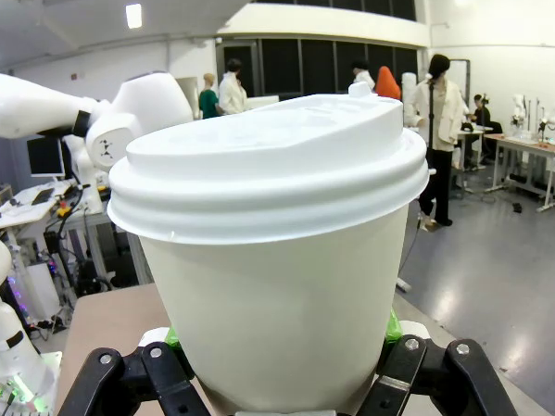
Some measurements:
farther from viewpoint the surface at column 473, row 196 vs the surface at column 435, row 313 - The surface at column 473, row 196
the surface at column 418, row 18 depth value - 639 cm
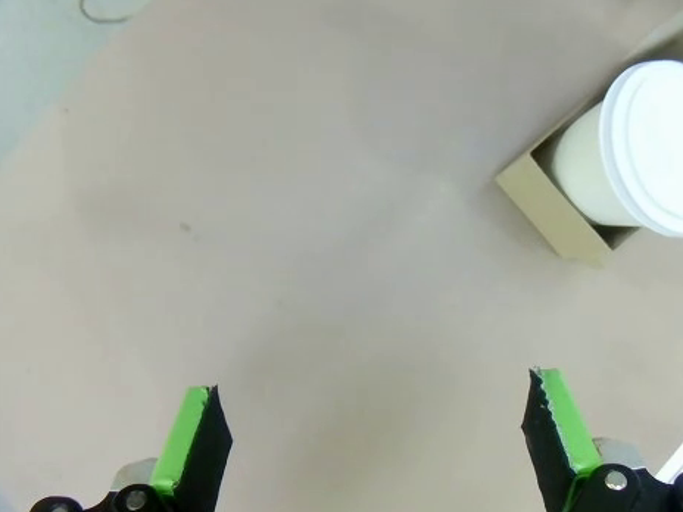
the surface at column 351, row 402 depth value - 39 cm
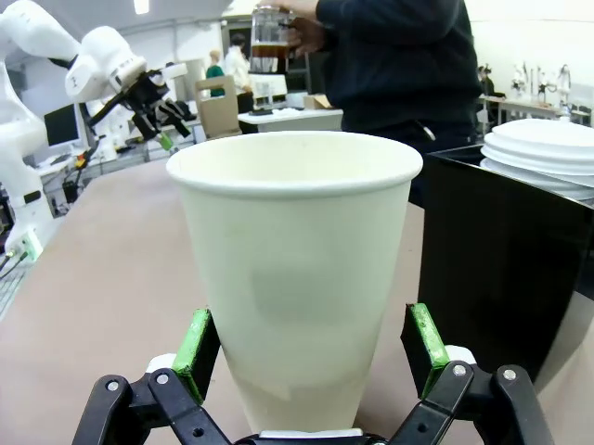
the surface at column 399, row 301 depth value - 29 cm
